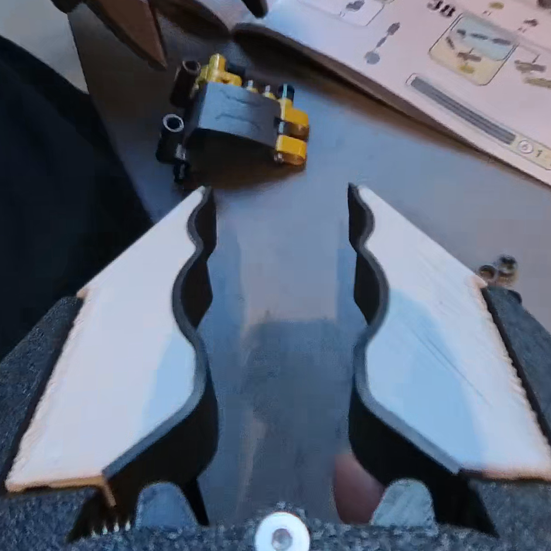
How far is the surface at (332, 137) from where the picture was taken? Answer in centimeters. Approximately 20.4 centimetres
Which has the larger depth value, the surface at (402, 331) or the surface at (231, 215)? The surface at (231, 215)
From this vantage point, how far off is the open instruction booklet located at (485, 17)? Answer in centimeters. Approximately 20.7 centimetres
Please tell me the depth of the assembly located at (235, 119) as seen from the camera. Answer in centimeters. Approximately 18.6 centimetres
